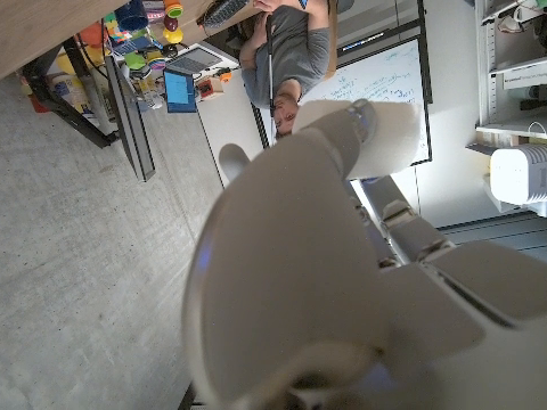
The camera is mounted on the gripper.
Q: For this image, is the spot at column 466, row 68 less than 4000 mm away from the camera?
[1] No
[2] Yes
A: 2
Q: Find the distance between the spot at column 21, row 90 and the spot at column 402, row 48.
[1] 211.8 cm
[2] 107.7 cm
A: 1
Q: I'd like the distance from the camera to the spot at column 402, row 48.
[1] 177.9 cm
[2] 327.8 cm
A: 1
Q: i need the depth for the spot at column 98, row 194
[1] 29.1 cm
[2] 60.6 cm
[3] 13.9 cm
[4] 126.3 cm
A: 4
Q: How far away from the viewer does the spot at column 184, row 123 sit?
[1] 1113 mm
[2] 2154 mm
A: 2
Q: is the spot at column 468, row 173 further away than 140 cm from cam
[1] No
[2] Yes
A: 2
